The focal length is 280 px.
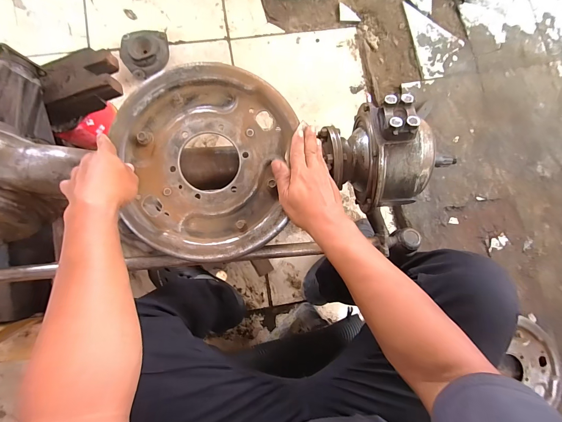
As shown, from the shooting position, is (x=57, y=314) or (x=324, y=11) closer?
(x=57, y=314)

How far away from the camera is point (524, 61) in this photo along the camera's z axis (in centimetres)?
86.7

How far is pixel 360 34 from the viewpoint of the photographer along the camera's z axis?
847 mm

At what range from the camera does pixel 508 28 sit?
872mm

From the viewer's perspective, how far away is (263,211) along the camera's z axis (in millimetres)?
443

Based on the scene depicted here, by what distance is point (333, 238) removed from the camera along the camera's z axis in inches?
13.62

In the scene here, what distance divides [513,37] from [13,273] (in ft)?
4.49

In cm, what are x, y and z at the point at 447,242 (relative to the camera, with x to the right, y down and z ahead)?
(47.6, 9.1, 79.0)

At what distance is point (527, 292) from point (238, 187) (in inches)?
34.87

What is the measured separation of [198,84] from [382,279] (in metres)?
0.38

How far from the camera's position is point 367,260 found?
32.5 centimetres

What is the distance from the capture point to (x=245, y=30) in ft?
2.69

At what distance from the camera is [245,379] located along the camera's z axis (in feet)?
1.26

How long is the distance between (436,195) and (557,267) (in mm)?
392

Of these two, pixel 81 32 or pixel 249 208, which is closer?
pixel 249 208

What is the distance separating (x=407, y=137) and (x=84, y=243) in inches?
17.35

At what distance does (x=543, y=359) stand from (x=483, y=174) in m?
0.51

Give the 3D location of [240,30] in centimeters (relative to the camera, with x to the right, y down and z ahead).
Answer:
(-12.1, -53.6, 82.1)

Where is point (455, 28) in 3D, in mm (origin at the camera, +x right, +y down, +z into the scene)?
(545, -571, 864)

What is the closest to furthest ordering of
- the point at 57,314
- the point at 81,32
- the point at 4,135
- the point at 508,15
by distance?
the point at 57,314 < the point at 4,135 < the point at 81,32 < the point at 508,15

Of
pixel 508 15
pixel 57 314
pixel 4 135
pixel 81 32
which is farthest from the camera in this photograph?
pixel 508 15

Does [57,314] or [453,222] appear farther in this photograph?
[453,222]

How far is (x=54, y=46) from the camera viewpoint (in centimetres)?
76.6
